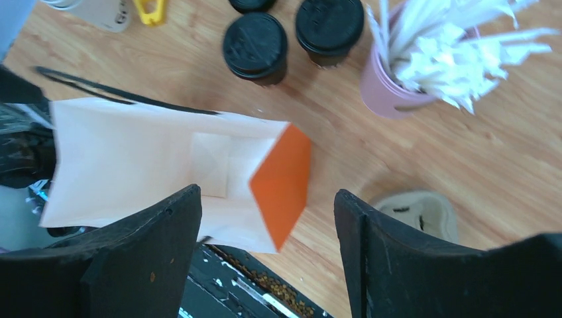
In which direction and by how much should the end effector translate sideways to align with the black lid at [331, 19] in cm? Use signs: + is right.
Answer: 7.1
Give the along-axis distance from the fingertip plane to the black lid at [331, 19]. [cm]
Answer: 27.6
